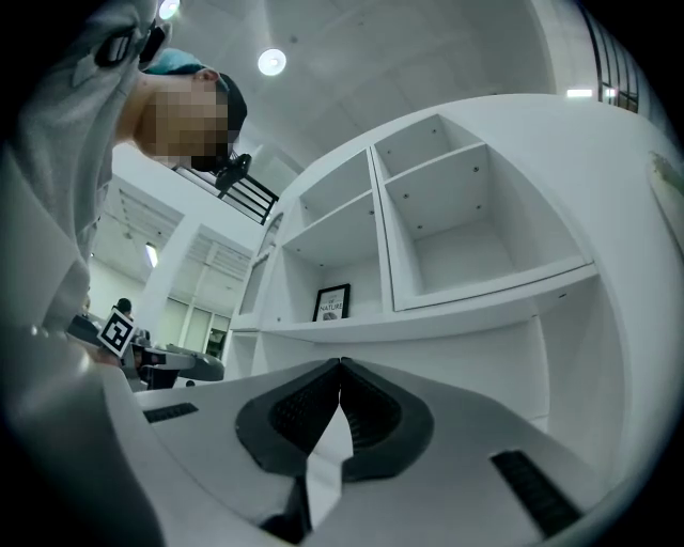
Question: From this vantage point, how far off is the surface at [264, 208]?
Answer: 244.8 cm.

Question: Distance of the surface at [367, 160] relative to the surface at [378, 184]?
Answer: 30.3 cm.

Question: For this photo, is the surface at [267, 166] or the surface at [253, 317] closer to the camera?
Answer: The surface at [253, 317].

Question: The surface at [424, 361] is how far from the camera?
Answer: 41.5 cm.

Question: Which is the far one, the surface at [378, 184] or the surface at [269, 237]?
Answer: The surface at [269, 237].

